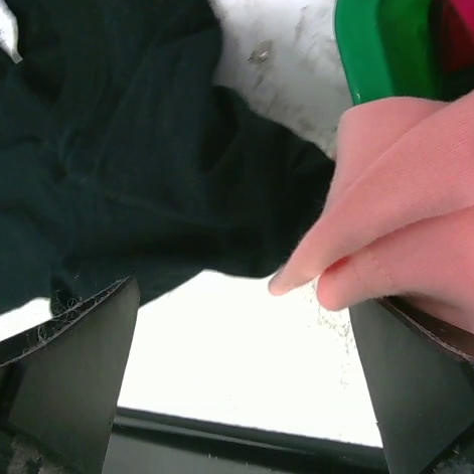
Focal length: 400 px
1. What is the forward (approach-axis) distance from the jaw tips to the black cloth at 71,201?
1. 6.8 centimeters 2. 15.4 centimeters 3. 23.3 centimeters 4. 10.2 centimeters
4.
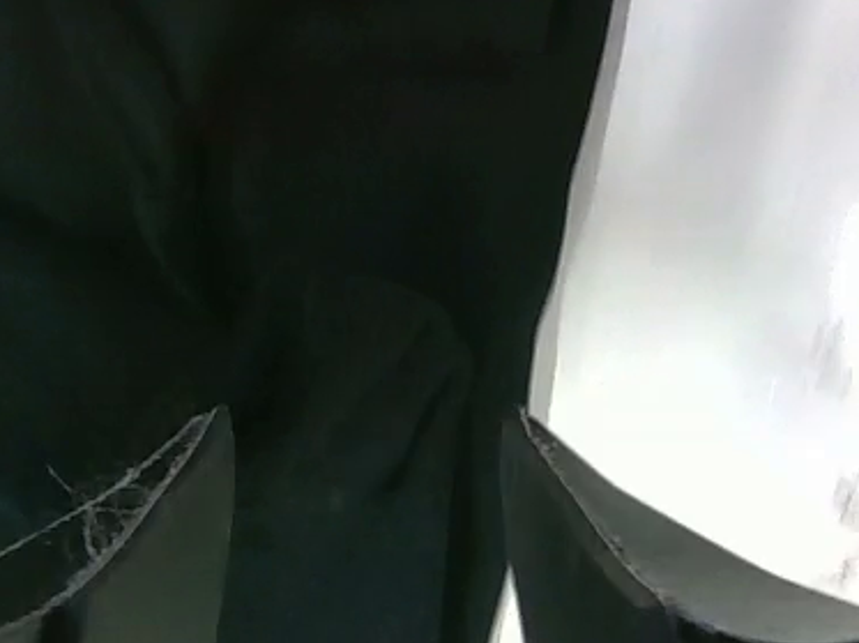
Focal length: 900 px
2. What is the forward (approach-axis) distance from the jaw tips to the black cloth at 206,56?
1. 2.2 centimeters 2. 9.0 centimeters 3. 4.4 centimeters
2.
